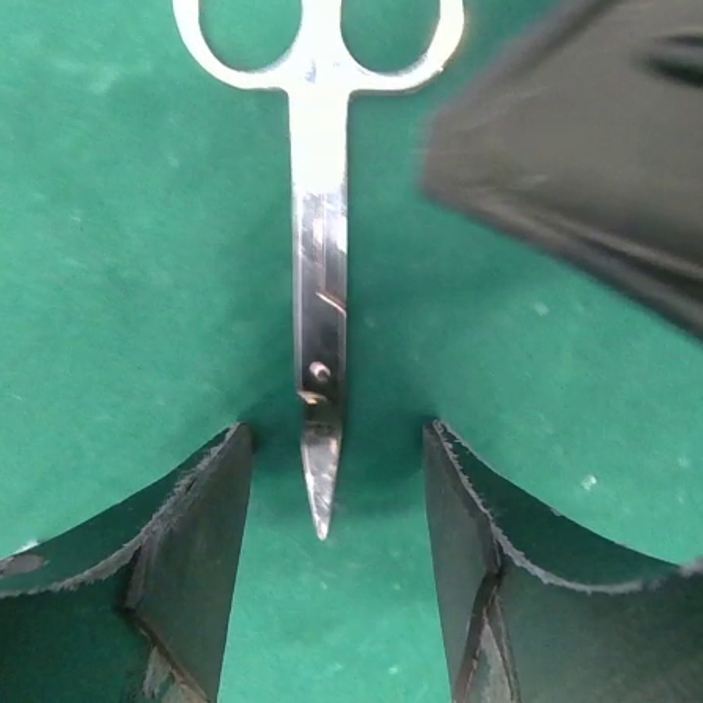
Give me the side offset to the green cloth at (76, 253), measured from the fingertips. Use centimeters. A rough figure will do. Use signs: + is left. 6
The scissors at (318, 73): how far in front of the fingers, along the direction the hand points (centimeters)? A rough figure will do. 4
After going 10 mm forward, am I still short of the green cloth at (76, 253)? Yes.
